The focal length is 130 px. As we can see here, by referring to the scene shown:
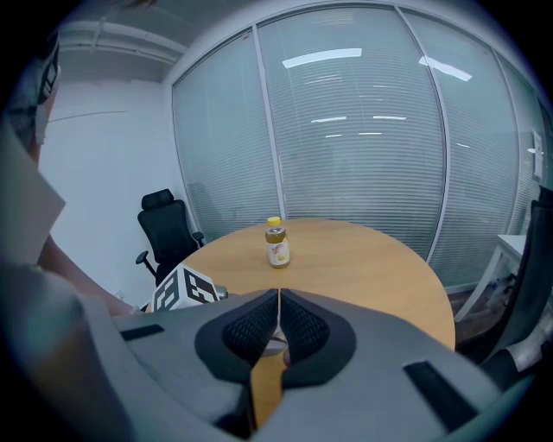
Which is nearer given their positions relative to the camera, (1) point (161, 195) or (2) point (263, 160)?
(2) point (263, 160)

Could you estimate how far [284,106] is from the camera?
0.639 m

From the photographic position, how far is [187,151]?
3.352 ft

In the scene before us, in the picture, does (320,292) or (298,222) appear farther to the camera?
(298,222)

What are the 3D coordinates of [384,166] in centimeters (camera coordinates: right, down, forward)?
(59.1, -32.6, 58.1)

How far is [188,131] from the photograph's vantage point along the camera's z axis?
933 millimetres

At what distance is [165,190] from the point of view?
109.2cm

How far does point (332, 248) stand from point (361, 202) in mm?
416

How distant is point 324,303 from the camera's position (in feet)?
0.266

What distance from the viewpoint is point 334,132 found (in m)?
0.614

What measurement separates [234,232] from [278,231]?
0.493 meters

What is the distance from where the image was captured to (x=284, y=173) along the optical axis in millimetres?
813

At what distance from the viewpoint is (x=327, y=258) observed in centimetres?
44.8

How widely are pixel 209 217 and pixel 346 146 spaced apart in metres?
1.298

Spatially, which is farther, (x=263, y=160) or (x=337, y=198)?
(x=263, y=160)

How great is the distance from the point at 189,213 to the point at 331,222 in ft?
4.650

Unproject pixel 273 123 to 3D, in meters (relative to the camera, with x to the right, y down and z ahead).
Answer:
(-0.033, -0.639, 0.703)
